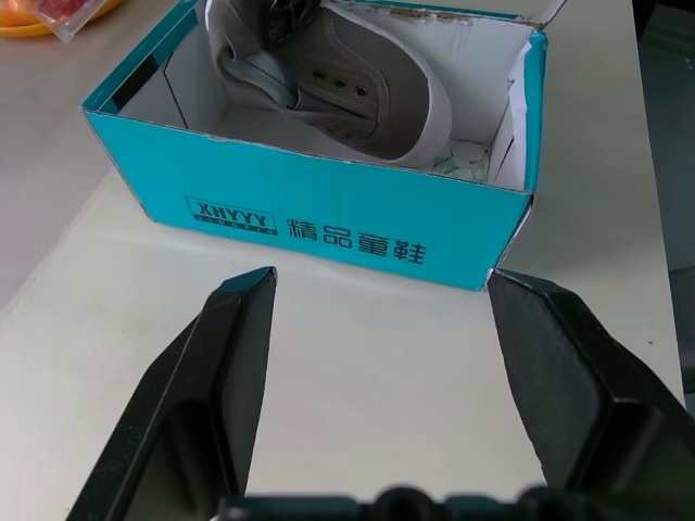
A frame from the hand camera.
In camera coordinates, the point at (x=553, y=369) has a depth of 7.2 cm.
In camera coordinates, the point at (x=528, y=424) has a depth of 8.1 cm.
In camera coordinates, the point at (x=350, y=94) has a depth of 26.1 cm.
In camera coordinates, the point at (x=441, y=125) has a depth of 26.0 cm.
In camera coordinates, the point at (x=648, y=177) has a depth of 28.7 cm.
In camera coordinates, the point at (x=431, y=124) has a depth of 25.2 cm.
